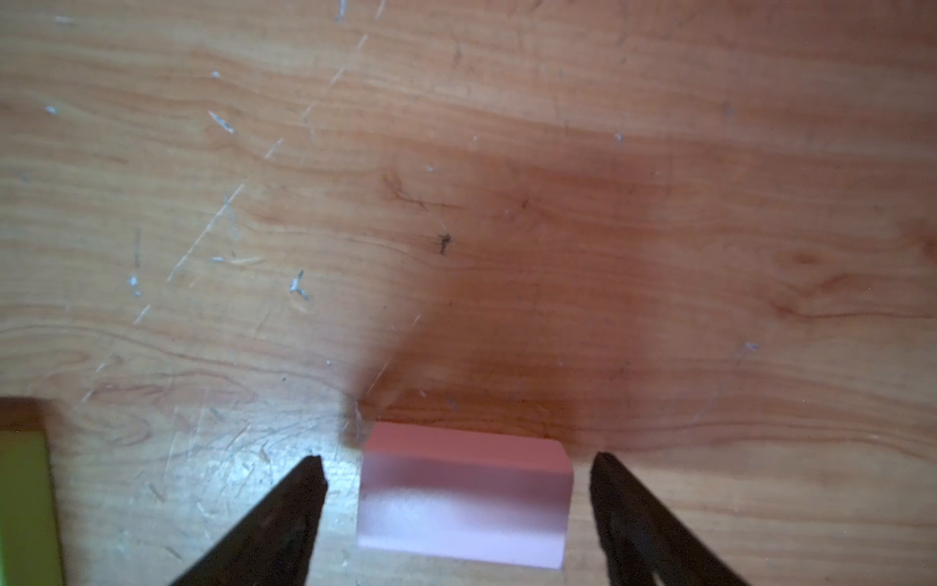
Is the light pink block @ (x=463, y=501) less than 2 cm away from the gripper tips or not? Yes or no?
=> Yes
